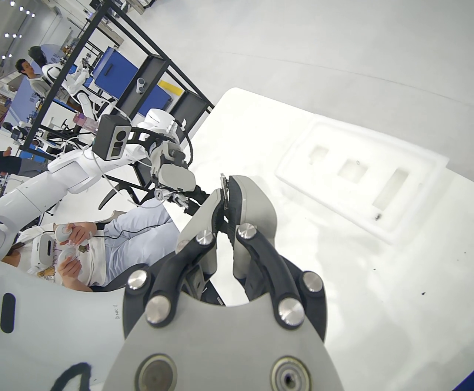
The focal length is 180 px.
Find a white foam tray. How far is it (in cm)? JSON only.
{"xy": [374, 178], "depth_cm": 37.5}
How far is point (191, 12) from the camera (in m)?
2.828
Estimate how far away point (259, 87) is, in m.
1.506
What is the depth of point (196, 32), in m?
2.473
